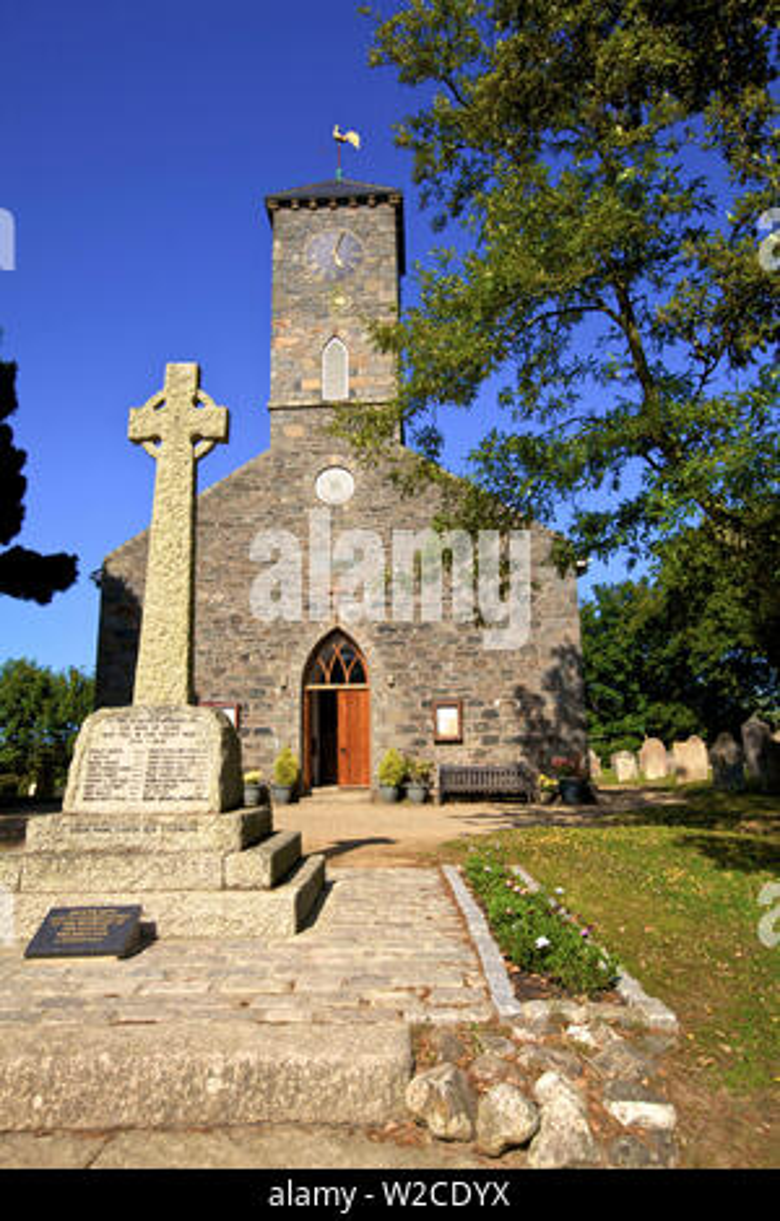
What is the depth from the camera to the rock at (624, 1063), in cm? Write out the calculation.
Edges: (591, 1061), (646, 1061)
Physical span parallel to the image plane ~ 26.8 cm
Span in pixels = 646 - 591 = 55 px
Focal length ~ 690 px
Distance = focal length * physical span / span in pixels = 690 * 26.8 / 55 = 336.2 cm
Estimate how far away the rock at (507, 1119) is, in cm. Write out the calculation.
Edges: (501, 1082), (500, 1155)
Physical span parallel to the image plane ~ 30.3 cm
Span in pixels = sqrt((501 - 500)**2 + (1155 - 1082)**2) = 73 px
Distance = focal length * physical span / span in pixels = 690 * 30.3 / 73 = 286.4 cm
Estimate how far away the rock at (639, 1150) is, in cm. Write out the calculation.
Edges: (609, 1152), (678, 1151)
Physical span parallel to the image plane ~ 27.3 cm
Span in pixels = sqrt((678 - 609)**2 + (1152 - 1151)**2) = 69 px
Distance = focal length * physical span / span in pixels = 690 * 27.3 / 69 = 273.0 cm
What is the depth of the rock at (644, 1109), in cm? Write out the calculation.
Edges: (603, 1104), (676, 1111)
Physical span parallel to the image plane ~ 32.2 cm
Span in pixels = sqrt((676 - 603)**2 + (1111 - 1104)**2) = 73 px
Distance = focal length * physical span / span in pixels = 690 * 32.2 / 73 = 304.4 cm
